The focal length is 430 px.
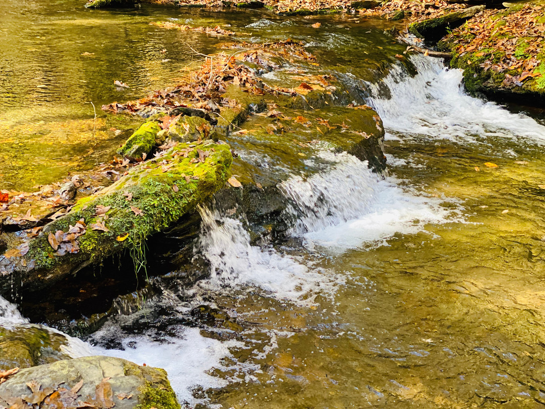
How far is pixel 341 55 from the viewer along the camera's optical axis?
471 inches

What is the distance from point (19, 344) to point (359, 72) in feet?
31.5

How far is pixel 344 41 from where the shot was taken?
1359 centimetres

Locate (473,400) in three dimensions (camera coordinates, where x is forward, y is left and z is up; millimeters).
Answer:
(3638, -1691, -1650)

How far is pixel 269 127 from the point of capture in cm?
736

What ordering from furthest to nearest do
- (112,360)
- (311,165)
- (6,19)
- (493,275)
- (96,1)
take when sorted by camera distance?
(96,1), (6,19), (311,165), (493,275), (112,360)

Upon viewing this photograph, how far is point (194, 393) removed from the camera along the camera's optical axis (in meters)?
3.69

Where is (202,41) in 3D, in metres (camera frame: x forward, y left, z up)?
(13.02, 2.10, 4.91)

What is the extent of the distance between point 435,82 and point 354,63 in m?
3.16

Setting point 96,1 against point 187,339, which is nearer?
point 187,339

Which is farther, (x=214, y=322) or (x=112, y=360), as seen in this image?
(x=214, y=322)

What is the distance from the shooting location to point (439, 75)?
1328cm

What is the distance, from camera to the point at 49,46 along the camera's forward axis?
1121cm

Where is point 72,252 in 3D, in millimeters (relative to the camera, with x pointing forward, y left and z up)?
(3882, 1795, -434)

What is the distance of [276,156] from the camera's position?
21.6 feet

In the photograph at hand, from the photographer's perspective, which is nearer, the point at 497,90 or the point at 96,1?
the point at 497,90

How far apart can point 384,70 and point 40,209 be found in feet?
31.6

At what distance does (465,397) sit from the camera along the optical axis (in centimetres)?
367

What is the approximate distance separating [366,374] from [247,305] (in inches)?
59.7

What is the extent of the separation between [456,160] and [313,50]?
572 cm

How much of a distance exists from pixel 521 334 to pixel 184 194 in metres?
3.68

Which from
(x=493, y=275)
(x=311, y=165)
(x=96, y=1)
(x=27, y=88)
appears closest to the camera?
(x=493, y=275)

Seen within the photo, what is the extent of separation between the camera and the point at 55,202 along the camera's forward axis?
457 cm
